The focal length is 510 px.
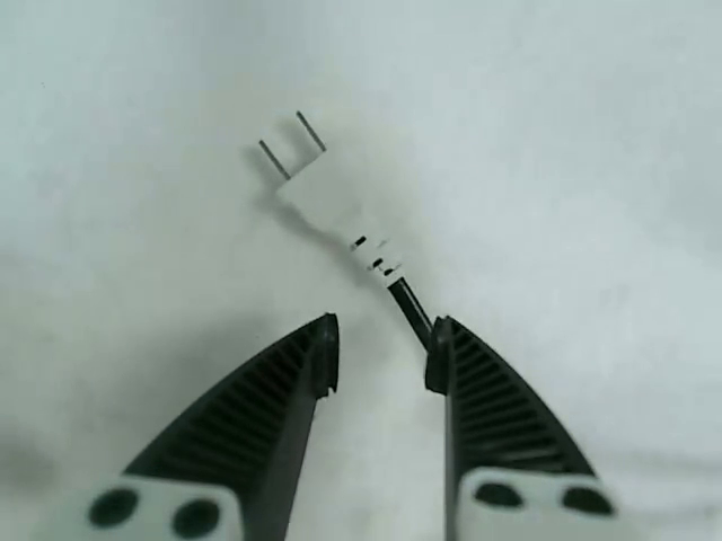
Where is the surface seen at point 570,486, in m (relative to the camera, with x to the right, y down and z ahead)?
(0.033, 0.034, 0.078)

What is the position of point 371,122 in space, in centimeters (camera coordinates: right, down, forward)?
(0.5, -4.3, 15.8)

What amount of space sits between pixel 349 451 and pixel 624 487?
0.267 feet

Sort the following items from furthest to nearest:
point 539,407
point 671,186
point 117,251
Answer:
point 117,251, point 671,186, point 539,407

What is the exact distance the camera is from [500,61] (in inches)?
6.06

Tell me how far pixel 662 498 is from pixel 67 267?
0.651 feet

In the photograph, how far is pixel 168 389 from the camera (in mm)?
167

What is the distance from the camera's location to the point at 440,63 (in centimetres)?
15.6

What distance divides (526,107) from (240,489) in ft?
0.424

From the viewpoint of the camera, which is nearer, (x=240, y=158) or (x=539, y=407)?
(x=539, y=407)

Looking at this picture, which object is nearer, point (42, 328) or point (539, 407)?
point (539, 407)

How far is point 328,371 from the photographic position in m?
0.129

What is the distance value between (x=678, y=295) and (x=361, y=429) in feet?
0.332

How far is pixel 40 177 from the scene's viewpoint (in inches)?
6.80

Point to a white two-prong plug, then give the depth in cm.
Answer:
[322, 191], 16.0 cm

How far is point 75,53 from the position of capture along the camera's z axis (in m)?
0.170

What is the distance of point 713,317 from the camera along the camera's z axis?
0.483 feet

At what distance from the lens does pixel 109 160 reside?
0.169m
